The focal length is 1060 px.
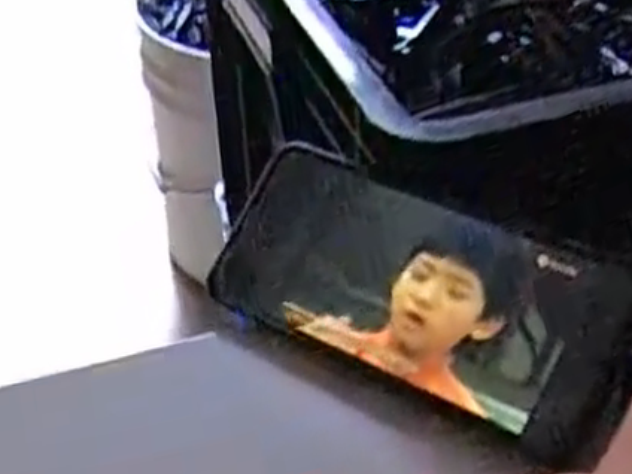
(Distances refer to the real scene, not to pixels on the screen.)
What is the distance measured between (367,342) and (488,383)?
5.0cm

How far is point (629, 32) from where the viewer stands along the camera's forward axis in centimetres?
59.2

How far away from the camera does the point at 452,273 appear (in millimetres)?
424

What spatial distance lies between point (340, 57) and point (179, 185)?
77.0 cm

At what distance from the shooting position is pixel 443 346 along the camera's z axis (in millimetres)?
416

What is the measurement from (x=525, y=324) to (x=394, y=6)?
0.29 m

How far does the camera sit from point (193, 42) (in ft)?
3.61

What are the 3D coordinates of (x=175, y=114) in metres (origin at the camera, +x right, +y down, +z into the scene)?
(-0.157, -0.138, 1.171)

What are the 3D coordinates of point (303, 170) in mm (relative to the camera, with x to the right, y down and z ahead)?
(-6, -30, 474)

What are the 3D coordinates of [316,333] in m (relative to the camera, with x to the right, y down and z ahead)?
(0.000, 0.039, 0.434)

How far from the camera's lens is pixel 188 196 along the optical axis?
4.113 feet

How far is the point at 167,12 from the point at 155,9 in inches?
0.93

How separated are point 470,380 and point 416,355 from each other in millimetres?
22

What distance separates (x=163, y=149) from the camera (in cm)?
122.2

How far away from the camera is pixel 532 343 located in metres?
0.40

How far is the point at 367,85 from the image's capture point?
0.47 meters

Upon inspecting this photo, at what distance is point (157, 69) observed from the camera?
1146 mm
